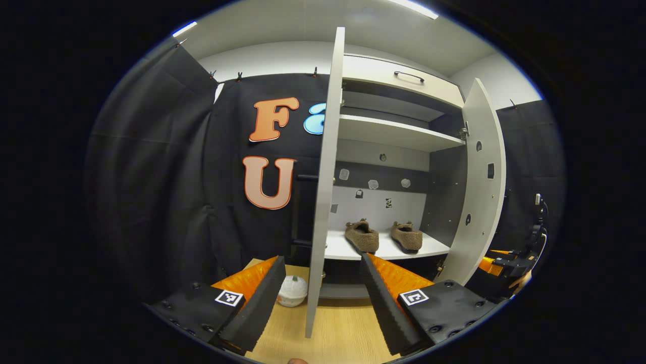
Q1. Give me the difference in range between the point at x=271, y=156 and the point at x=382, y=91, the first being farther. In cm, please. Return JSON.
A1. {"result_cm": 38.7}

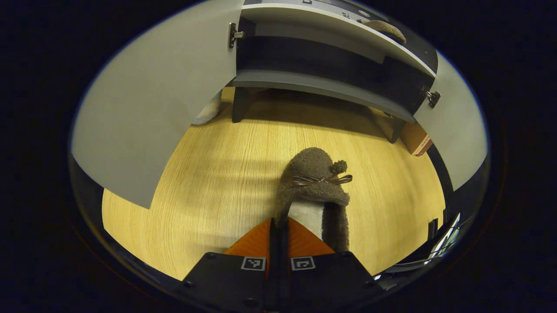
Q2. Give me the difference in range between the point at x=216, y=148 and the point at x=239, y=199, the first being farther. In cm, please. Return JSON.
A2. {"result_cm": 5.2}

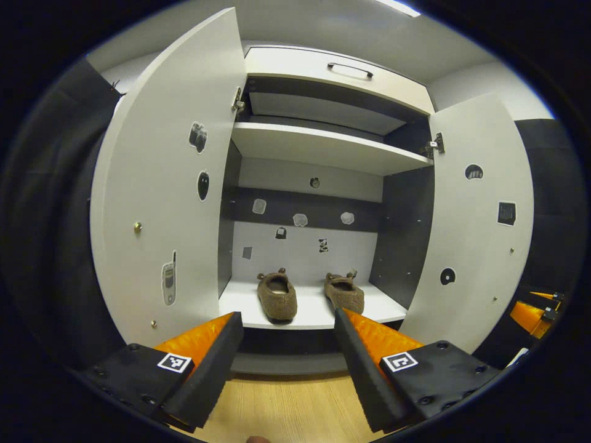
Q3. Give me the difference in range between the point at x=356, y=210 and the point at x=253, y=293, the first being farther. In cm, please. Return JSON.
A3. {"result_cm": 13.5}

